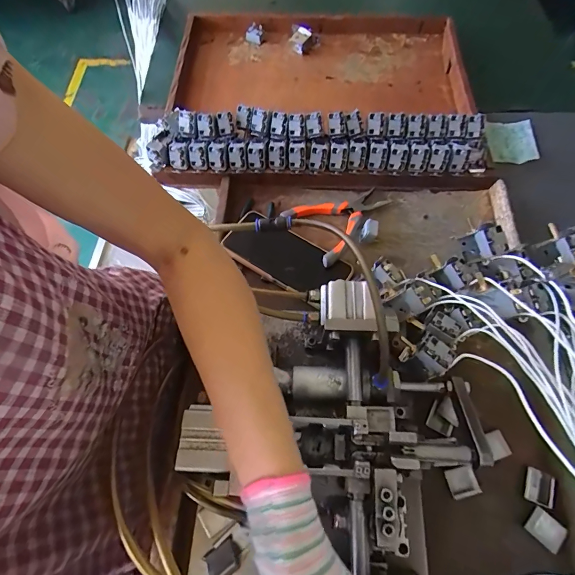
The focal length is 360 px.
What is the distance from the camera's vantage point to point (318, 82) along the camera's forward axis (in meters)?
0.686

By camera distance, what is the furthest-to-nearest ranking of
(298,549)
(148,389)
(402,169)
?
(402,169) > (148,389) > (298,549)

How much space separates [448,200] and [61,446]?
0.534m

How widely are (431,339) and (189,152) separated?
15.71 inches

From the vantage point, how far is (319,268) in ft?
1.525

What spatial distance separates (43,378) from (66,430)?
2.29 inches

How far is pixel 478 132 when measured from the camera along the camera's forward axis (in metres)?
0.518

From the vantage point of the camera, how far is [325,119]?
517 mm

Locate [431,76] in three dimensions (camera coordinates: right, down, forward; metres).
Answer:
(0.263, -0.384, 0.648)

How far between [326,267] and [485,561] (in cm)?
33.9

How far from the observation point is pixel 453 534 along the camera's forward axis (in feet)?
1.127

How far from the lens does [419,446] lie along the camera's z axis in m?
0.317

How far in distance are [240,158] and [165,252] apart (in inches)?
10.81

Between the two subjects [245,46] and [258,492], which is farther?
[245,46]

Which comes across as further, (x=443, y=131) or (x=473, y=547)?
(x=443, y=131)

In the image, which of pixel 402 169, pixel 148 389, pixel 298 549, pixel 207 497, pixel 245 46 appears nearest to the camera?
pixel 298 549

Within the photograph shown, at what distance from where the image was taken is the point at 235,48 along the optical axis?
0.720 meters

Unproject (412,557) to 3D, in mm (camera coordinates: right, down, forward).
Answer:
(117, 252, 332)

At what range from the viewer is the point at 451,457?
0.315 meters

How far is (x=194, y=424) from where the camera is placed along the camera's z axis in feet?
1.081

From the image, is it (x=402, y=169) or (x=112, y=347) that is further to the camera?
(x=402, y=169)

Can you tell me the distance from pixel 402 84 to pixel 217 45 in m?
0.361

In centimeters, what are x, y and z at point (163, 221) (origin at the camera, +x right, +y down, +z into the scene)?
(-9.3, -4.9, 26.8)
